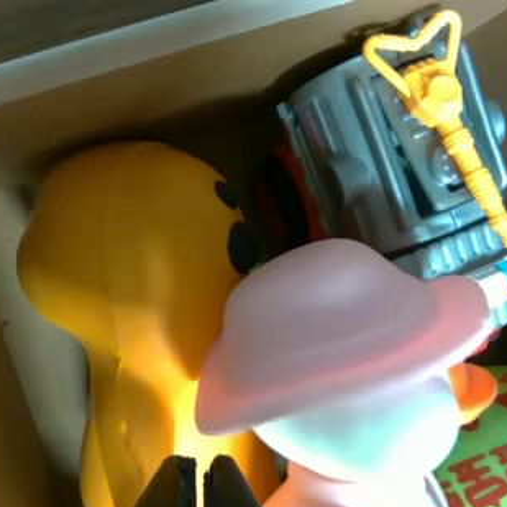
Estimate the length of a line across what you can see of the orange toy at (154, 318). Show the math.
Actual size: about 8.1 cm
Opposite edges: (106, 146), (194, 457)
Size in the image = sqrt((194 - 106)^2 + (457 - 146)^2) = 323 px
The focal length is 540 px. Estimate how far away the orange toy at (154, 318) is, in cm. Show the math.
Distance = focal length * actual size / size in the image = 540 * 8.1 / 323 = 13.5 cm
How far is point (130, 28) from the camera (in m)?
0.10
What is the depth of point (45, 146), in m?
0.14
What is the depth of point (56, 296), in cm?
13.4
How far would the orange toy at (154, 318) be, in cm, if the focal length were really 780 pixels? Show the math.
Distance = focal length * actual size / size in the image = 780 * 8.1 / 323 = 19.6 cm
